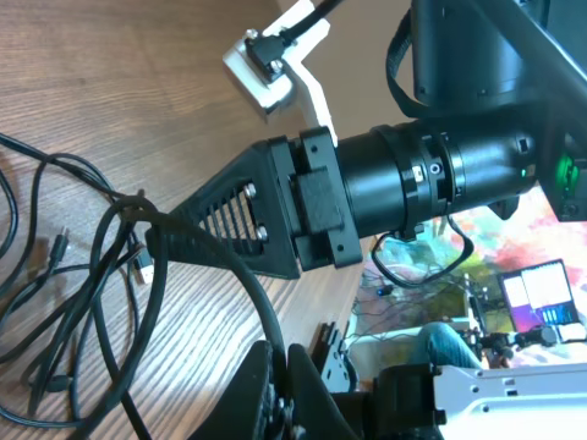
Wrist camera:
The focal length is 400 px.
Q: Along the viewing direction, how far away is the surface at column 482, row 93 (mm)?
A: 180
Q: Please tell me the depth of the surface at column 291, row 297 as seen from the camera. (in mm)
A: 526
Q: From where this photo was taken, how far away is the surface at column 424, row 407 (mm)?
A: 372
